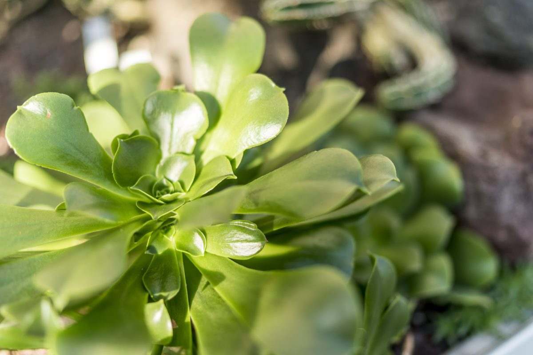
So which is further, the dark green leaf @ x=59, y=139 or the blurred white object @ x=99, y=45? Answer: the blurred white object
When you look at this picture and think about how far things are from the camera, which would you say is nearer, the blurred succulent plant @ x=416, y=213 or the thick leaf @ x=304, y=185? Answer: the thick leaf
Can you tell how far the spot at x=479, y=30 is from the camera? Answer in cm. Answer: 57.2 centimeters
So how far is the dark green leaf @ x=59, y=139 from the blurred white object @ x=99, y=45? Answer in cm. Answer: 25.2 centimeters
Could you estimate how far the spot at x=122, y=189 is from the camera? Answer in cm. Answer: 23.0 centimeters
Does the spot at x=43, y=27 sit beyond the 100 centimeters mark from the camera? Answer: nope
